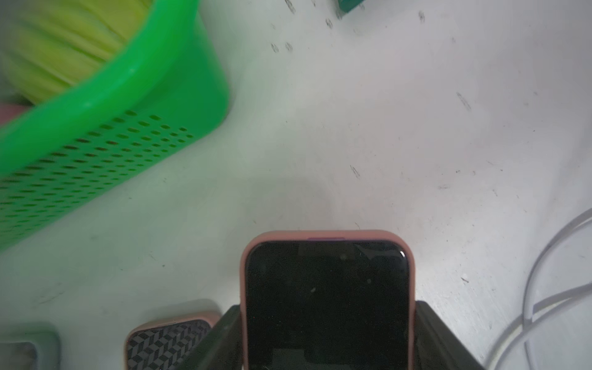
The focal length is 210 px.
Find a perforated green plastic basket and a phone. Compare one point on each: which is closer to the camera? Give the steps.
Perforated green plastic basket: pixel (153, 102), depth ~ 10.8 cm
Phone: pixel (327, 285), depth ~ 8.2 cm
Comparison: 8.2 < 10.8
Closer: phone
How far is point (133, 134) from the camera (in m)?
0.122
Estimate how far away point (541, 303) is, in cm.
14.1
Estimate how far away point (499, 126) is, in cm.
15.7
